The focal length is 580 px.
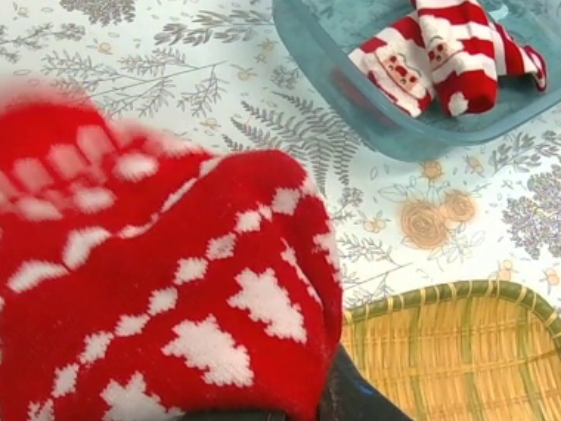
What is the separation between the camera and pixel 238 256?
0.096 metres

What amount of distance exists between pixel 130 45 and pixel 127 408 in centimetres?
42.5

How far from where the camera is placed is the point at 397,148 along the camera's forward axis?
1.451ft

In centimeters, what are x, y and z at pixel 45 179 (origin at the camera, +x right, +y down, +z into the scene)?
(-4.8, -0.6, 12.1)

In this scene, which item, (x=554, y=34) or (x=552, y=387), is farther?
(x=554, y=34)

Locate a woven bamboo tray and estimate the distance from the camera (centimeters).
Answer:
(470, 362), 39.9 centimeters

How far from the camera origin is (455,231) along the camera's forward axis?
1.520ft

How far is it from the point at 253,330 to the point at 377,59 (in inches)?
17.49

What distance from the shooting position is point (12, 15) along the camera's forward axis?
0.455 meters

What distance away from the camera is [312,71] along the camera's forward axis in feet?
1.524

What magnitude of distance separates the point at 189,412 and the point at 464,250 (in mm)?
404

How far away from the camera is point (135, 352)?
0.088 meters

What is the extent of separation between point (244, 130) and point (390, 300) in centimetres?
17.6

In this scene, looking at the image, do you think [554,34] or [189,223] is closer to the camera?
[189,223]

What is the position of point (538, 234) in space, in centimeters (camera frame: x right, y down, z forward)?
(22.1, 2.0, 48.5)

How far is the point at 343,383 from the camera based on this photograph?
0.098 metres

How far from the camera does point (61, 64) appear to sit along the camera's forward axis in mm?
445

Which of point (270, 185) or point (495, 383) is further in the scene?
point (495, 383)
